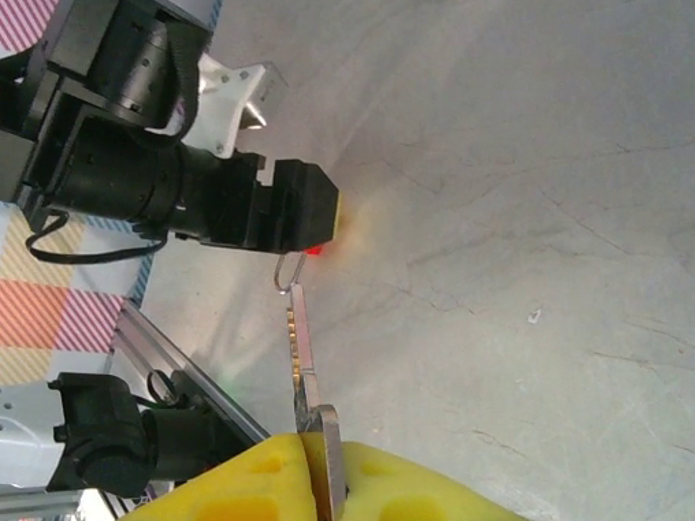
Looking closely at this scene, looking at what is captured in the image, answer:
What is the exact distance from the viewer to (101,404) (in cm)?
40.3

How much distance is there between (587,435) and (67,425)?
341mm

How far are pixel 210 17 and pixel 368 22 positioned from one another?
0.371 m

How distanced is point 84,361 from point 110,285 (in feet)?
0.371

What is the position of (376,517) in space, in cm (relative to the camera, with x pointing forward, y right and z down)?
(7.0, 0.4, 3.4)

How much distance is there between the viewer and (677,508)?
227 millimetres

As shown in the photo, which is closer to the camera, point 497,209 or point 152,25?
point 152,25

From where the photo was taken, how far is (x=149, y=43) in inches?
9.69

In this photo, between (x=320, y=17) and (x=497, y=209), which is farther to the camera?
(x=320, y=17)

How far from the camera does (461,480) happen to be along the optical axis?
0.986ft

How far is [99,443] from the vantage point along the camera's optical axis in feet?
1.250

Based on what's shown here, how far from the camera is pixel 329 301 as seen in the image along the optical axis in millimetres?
409

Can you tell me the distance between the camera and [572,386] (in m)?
0.267

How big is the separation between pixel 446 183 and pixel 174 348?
1.240ft

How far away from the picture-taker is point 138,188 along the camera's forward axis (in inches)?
11.28

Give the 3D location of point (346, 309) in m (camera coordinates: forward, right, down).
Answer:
(0.393, -0.001, 0.036)

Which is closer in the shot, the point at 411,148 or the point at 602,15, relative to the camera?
the point at 602,15

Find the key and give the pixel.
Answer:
(305,363)
